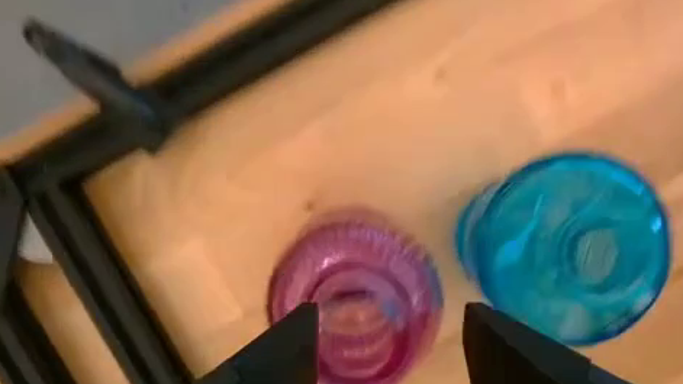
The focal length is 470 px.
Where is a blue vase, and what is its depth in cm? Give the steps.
Position in the image: (567, 245)
Edge pixels: (521, 168), (623, 330)
Span in the image = √((623 − 521)² + (330 − 168)²) = 191 px
True span ≈ 6.5 cm
Distance from the camera = focal length × true span ÷ span in the image = 470 × 6.5 ÷ 191 = 16.0 cm
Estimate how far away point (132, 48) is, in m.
0.23
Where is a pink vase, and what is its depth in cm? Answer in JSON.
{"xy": [354, 300], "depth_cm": 13.5}
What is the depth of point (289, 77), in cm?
23.3
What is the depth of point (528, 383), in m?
0.07
